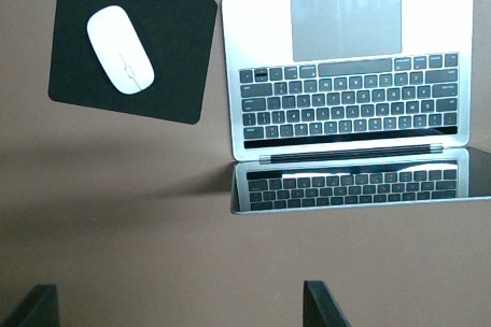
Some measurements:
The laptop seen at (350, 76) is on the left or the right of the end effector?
right

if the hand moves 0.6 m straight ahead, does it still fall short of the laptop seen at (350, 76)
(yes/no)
no

